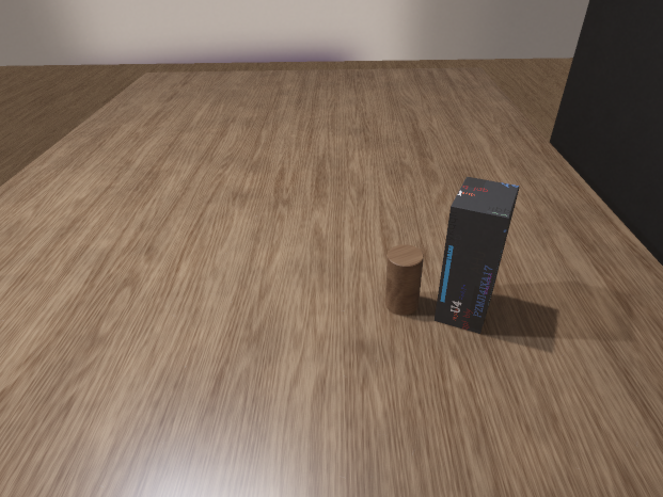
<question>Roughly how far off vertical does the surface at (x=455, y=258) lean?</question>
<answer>Approximately 0°.</answer>
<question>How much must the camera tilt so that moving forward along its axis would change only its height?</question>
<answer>Approximately 54°.</answer>
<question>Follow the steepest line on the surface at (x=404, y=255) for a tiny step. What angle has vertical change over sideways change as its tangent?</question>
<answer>Approximately 0°.</answer>
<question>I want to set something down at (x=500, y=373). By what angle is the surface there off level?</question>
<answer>Approximately 0°.</answer>
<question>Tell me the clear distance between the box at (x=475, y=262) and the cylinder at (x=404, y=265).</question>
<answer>Approximately 1.9 centimetres.</answer>
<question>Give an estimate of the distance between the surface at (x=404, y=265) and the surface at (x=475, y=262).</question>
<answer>Approximately 5.9 centimetres.</answer>
